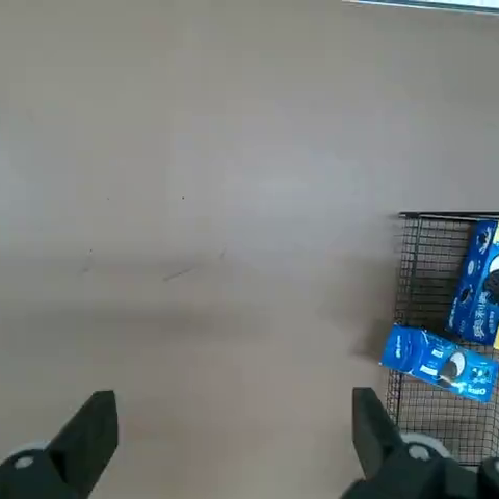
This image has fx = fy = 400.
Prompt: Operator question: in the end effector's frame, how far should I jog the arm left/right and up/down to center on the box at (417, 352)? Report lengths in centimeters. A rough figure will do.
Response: It's 20 cm to the right and 11 cm down in the gripper's frame.

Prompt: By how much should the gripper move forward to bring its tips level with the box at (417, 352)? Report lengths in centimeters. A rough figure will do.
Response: 33 cm more.

